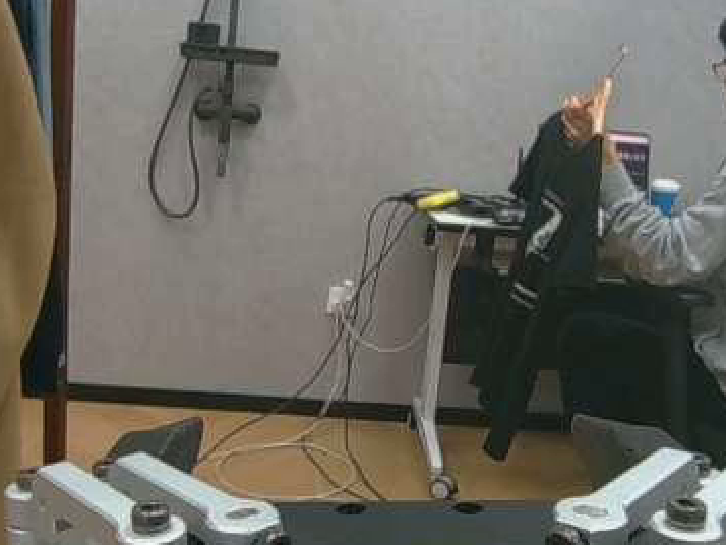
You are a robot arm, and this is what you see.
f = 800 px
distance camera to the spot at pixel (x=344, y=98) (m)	2.4
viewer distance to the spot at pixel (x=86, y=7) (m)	2.3
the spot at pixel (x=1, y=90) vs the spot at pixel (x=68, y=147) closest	spot at pixel (x=1, y=90)
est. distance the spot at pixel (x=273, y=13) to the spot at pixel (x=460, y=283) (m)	1.0
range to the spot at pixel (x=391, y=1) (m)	2.3
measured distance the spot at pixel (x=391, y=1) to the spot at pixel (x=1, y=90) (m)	1.6
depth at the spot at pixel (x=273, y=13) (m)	2.3
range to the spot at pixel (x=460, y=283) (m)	2.3
